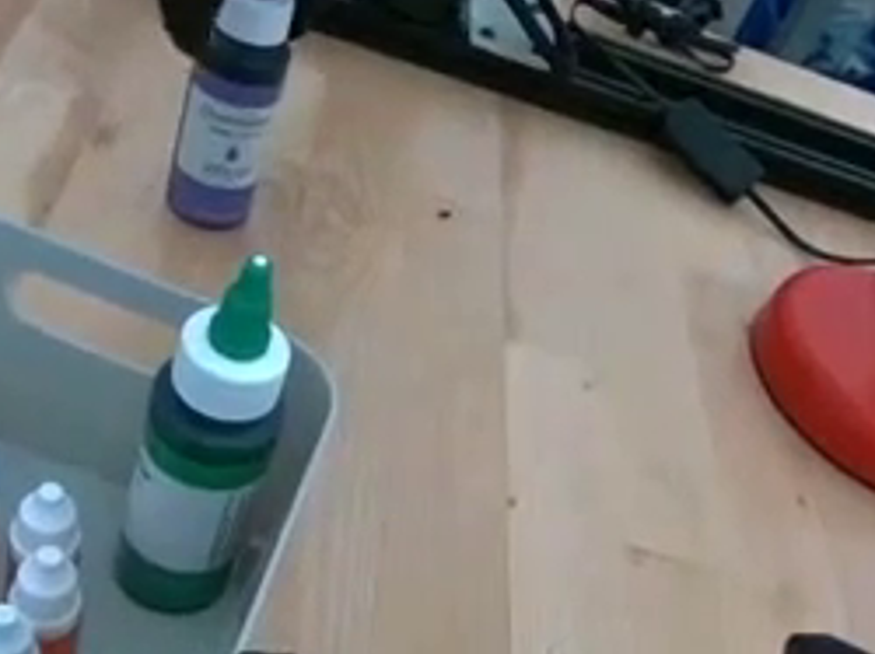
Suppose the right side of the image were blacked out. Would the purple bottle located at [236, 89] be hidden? No
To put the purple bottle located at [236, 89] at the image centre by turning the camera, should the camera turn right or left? Left
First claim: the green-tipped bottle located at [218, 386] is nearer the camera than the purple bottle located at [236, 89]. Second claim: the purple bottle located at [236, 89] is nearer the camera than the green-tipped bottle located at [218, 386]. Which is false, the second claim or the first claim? The second claim
